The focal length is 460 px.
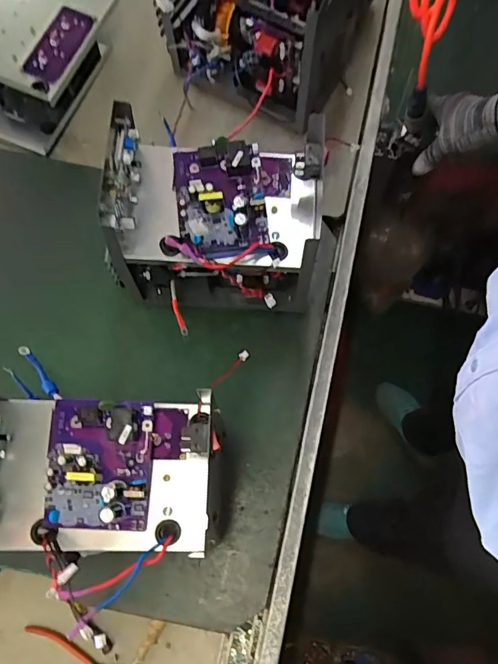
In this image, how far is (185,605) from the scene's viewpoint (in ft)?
1.701

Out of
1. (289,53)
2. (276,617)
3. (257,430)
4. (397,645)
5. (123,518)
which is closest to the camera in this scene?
(123,518)

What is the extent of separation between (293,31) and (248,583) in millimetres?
738

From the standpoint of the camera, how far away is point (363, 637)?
3.549 feet

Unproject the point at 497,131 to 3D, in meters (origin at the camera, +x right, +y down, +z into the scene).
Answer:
(0.313, -0.242, 0.608)

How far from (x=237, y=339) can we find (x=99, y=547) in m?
0.330

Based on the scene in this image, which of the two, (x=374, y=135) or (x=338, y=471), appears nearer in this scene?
(x=374, y=135)

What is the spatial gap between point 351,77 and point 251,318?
1.599ft

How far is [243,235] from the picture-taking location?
0.546 m

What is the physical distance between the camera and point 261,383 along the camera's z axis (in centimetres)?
65.1

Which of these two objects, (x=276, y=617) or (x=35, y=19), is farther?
(x=35, y=19)

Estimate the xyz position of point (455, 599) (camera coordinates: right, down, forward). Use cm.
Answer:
(55.3, 71.5, 109.8)

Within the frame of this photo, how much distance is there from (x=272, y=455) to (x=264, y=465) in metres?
0.017

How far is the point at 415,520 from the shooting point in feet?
3.317

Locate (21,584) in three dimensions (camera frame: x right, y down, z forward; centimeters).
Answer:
(-31.3, 35.0, 61.1)

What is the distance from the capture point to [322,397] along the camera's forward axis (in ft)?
2.026

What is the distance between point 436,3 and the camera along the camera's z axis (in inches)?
24.27

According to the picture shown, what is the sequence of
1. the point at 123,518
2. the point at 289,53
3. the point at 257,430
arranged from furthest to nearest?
the point at 289,53, the point at 257,430, the point at 123,518

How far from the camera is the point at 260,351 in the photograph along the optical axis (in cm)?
66.1

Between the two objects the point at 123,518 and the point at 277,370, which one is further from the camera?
the point at 277,370

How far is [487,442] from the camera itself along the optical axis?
1.076 ft

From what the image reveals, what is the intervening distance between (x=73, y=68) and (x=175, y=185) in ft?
1.090

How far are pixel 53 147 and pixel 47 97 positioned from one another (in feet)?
0.209
